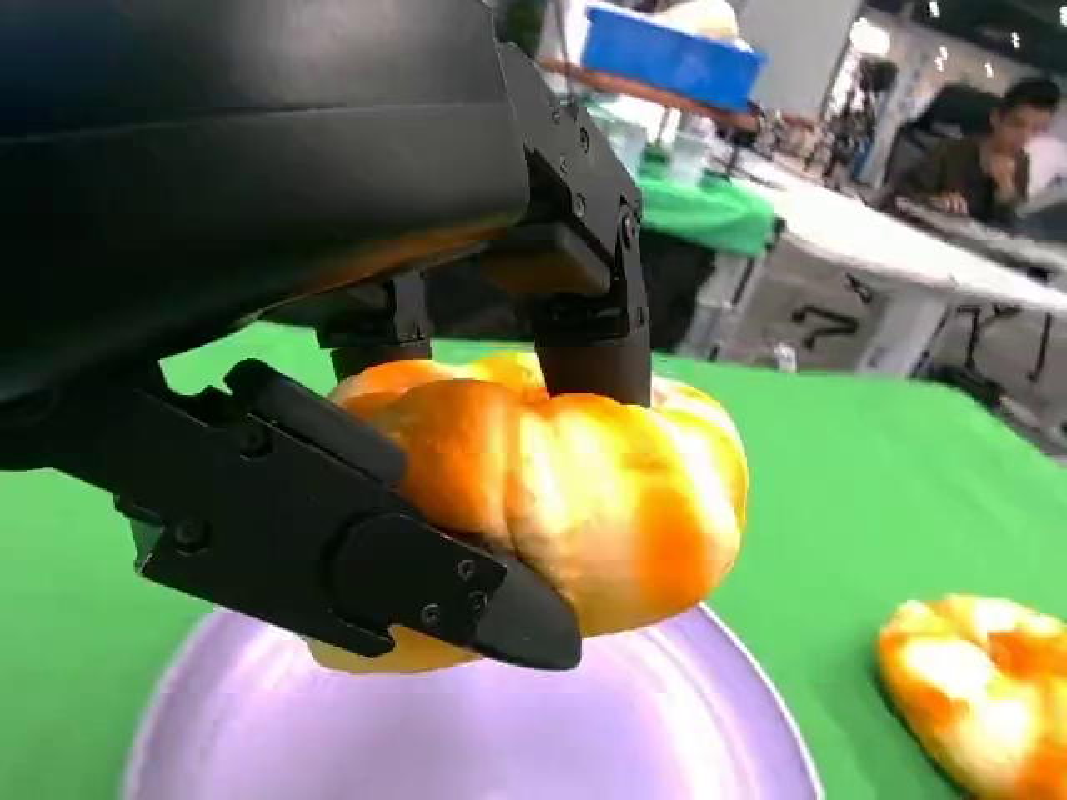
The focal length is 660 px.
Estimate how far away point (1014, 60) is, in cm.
466.0
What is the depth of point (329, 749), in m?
0.20
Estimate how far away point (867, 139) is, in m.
4.66
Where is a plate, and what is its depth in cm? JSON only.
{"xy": [669, 712], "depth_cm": 23.4}
